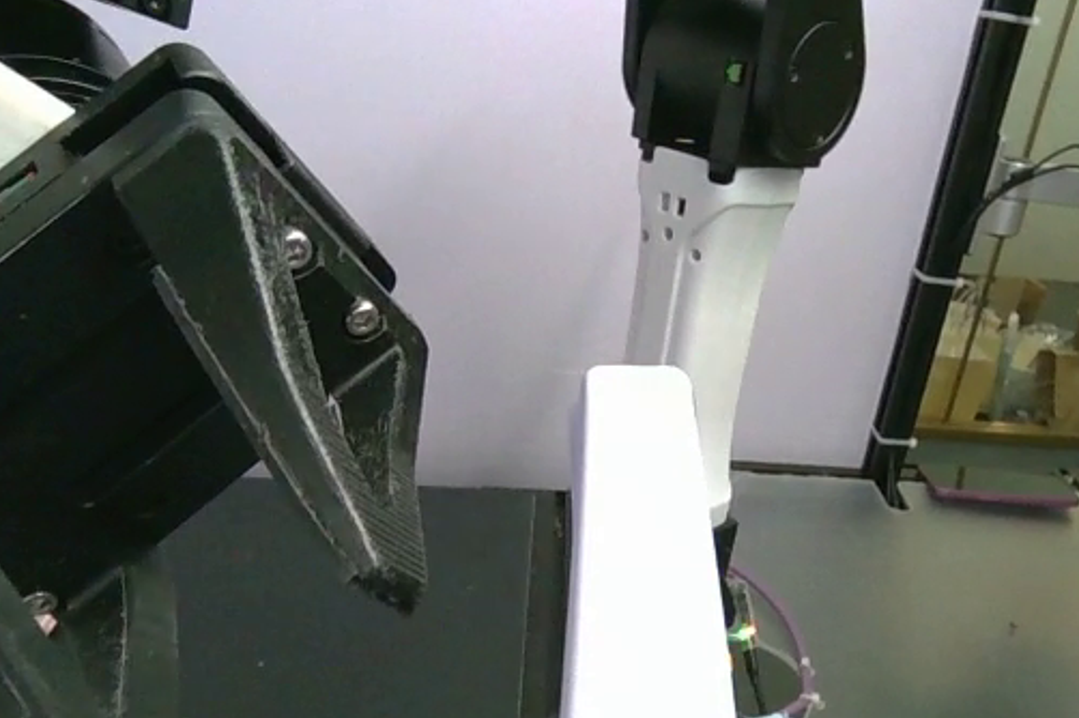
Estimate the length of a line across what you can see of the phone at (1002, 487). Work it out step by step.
True span ≈ 15.6 cm
Endpoints: (926, 480), (1078, 494)
Apparent span = √((1078 - 926)² + (494 - 480)²) = 153 px
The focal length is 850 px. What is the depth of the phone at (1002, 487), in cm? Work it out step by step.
Depth = focal length × true span / apparent span = 850 × 15.6 / 153 = 86.7 cm
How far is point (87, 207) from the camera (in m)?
0.14
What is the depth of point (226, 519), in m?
0.68
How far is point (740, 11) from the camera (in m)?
0.34
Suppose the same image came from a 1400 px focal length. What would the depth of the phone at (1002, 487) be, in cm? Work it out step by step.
Depth = focal length × true span / apparent span = 1400 × 15.6 / 153 = 142.7 cm
